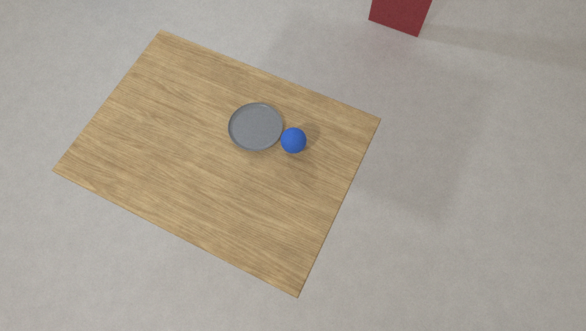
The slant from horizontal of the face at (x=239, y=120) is 1°.
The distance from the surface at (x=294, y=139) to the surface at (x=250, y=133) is 0.141 m.
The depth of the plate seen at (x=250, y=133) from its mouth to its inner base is 0.009 m.
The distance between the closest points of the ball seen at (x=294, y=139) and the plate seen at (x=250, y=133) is 0.015 m.
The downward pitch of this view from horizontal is 68°.
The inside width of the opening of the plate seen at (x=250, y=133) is 0.143 m.
